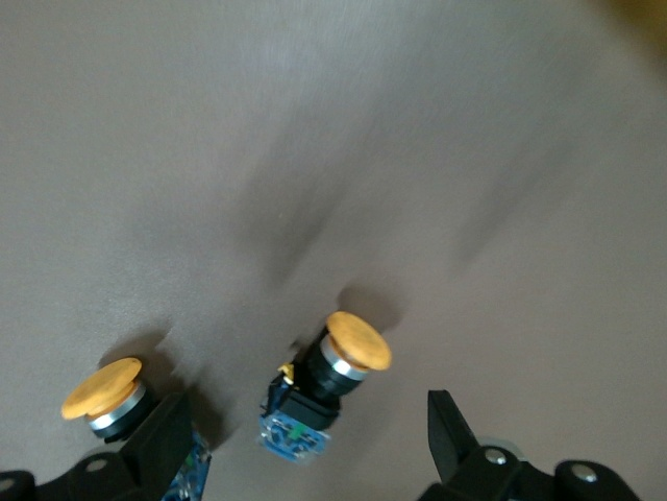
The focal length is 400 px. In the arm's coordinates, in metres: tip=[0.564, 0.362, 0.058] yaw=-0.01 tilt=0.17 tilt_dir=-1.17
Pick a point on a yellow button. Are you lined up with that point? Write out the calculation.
Yellow button: at (105, 390)
Spot straight below the gripper: (307, 331)
Gap right in the image ≈ -0.094 m
Gap up in the image ≈ -0.009 m
Image right, in the arm's axes = (cos(yaw), sin(yaw)) = (cos(-0.01), sin(-0.01)) = (1.000, -0.010)
Image up, in the arm's axes = (-sin(yaw), cos(yaw)) = (0.010, 1.000)
Move = gap right · image right + gap up · image up = -0.094 · (1.000, -0.010) + (-0.009) · (0.010, 1.000) = (-0.094, -0.008) m
Target = tip + move = (0.564, 0.362) + (-0.094, -0.008) = (0.470, 0.354) m
Length of the move = √((-0.094)² + (-0.008)²) = 0.094 m
Lined up (within 0.02 m)? 0.094 ≥ 0.02, so no
